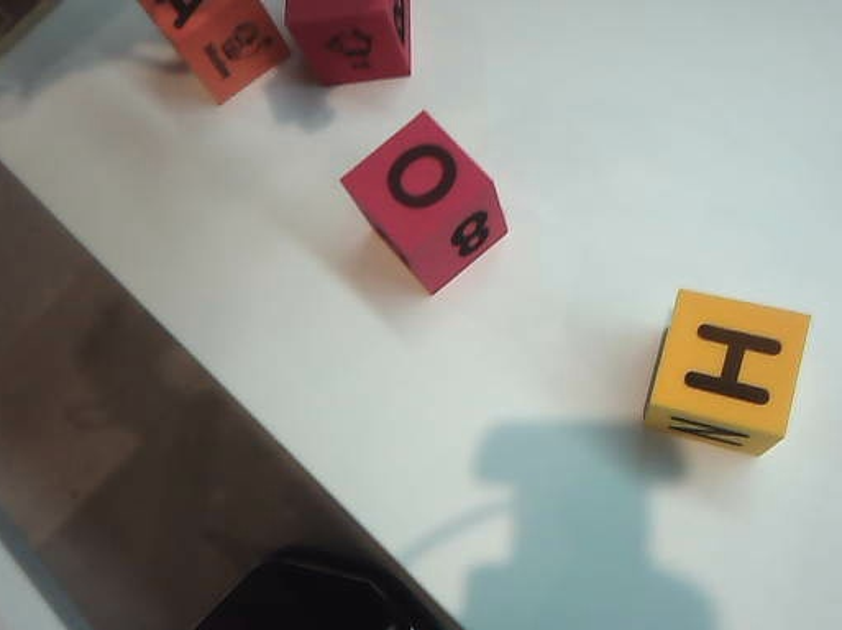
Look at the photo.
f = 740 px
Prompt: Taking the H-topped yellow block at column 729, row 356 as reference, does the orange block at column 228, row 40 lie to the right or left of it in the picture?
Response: left

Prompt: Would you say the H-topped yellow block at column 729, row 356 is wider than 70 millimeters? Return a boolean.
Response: false

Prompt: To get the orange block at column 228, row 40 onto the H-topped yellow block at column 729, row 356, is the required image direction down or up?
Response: down

